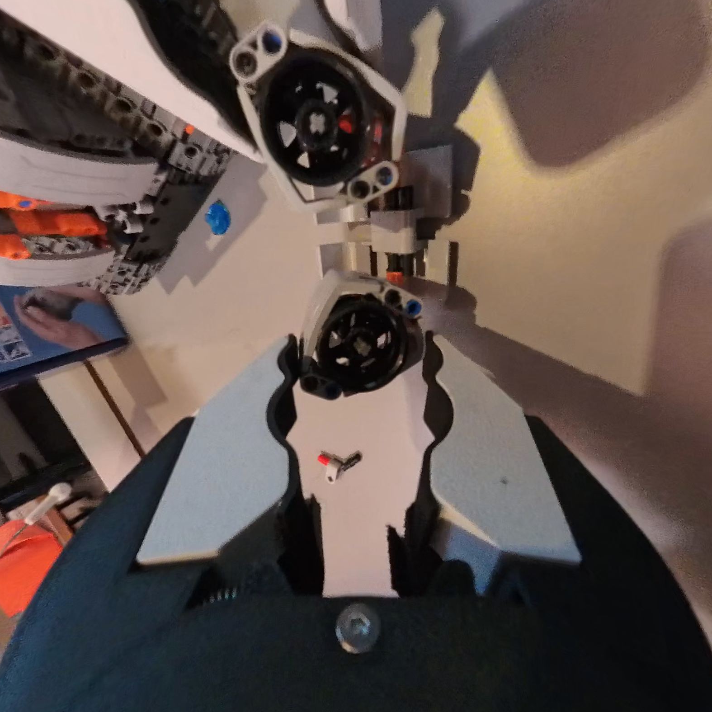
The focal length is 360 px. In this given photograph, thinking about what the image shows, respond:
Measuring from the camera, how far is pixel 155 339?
0.297 m

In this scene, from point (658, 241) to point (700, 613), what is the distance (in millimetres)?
159

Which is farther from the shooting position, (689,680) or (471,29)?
(471,29)

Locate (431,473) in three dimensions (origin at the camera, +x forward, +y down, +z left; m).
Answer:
(0.075, 0.025, -0.016)

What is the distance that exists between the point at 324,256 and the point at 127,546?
0.440 feet

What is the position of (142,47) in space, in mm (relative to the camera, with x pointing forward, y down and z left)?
(88, -70, 49)

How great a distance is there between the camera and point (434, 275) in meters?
0.160

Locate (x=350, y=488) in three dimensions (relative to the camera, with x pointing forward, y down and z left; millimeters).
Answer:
(238, 89, 4)

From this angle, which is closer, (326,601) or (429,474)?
(326,601)

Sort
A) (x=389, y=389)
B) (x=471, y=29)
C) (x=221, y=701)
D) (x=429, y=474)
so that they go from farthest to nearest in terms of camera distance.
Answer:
1. (x=389, y=389)
2. (x=471, y=29)
3. (x=429, y=474)
4. (x=221, y=701)

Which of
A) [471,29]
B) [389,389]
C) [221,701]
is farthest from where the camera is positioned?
[389,389]

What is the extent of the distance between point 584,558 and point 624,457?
0.111 metres

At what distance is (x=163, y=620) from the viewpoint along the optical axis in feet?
0.169

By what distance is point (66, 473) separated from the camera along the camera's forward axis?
3.968ft

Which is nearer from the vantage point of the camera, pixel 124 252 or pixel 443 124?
pixel 443 124

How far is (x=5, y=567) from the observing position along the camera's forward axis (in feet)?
3.799

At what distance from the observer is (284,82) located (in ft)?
0.327

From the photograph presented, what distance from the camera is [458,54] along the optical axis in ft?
0.425

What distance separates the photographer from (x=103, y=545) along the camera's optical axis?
0.062 meters

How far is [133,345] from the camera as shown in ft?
1.046

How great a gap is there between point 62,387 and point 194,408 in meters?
0.263

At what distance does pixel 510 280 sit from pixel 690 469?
3.86 inches

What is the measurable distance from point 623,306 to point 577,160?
0.052m
